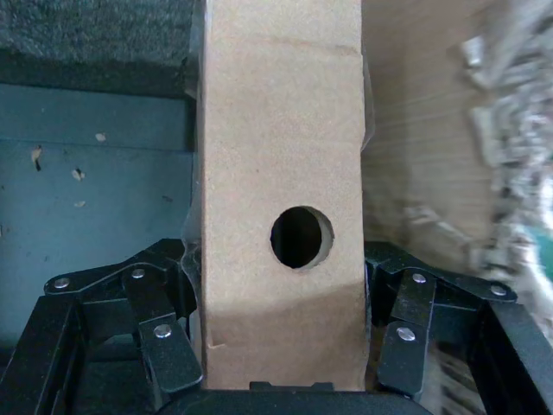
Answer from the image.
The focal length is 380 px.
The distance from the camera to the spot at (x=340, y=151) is twelve centimetres.
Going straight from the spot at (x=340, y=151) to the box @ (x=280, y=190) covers two centimetres.
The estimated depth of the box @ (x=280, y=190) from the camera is eleven centimetres.
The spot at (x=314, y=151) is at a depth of eleven centimetres.
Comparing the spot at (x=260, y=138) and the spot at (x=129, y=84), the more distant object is the spot at (x=129, y=84).
